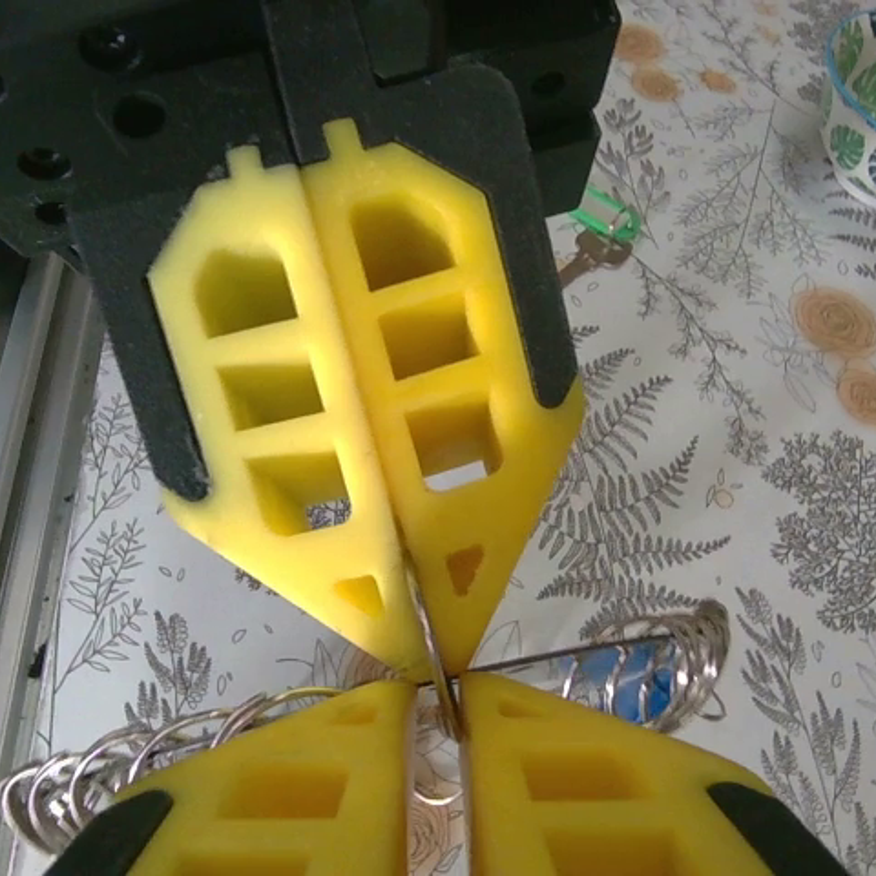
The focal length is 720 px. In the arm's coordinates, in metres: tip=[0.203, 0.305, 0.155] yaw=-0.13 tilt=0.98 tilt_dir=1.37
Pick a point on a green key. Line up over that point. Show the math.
Green key: at (604, 223)
Spot straight below the gripper: (385, 795)
Gap right in the image ≈ 0.100 m
Gap up in the image ≈ 0.243 m
Image right, in the arm's axes = (cos(yaw), sin(yaw)) = (cos(-0.13), sin(-0.13)) = (0.992, -0.130)
Image up, in the arm's axes = (-sin(yaw), cos(yaw)) = (0.130, 0.992)
Move = gap right × image right + gap up × image up = 0.100 × (0.992, -0.130) + 0.243 × (0.130, 0.992) = (0.131, 0.228) m
Target = tip + move = (0.203, 0.305) + (0.131, 0.228) = (0.334, 0.533) m
Length of the move = √(0.131² + 0.228²) = 0.263 m
Already lined up (within 0.02 m)? 0.263 ≥ 0.02, so no
